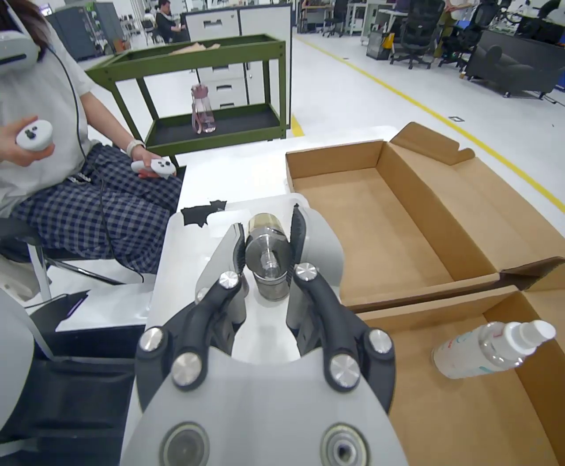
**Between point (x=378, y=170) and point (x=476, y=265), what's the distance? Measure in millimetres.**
~276 millimetres

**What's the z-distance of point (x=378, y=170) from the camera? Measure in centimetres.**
~46.6 centimetres

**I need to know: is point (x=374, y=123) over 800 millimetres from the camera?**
yes

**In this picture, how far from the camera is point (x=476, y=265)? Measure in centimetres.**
~25.6 centimetres

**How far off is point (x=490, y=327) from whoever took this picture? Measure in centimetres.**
~16.8 centimetres

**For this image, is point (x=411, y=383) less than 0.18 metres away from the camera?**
no

